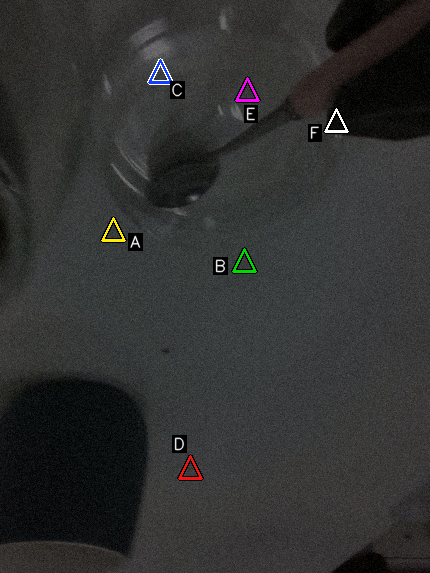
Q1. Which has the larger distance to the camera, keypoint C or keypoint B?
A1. Keypoint B

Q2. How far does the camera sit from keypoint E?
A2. ~17.9 cm

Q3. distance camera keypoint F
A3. ~11.8 cm

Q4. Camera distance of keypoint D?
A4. ~42.1 cm

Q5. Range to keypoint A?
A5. ~22.6 cm

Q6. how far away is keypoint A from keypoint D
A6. ~25.4 cm

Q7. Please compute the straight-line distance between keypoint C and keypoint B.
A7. ~9.5 cm

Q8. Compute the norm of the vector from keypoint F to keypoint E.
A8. ~6.9 cm

